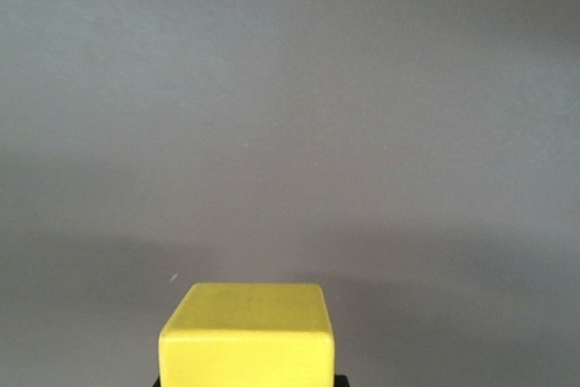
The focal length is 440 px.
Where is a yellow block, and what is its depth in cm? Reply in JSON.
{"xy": [245, 349], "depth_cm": 12.2}
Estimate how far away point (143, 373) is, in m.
0.314
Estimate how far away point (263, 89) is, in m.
0.267
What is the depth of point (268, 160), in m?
0.276
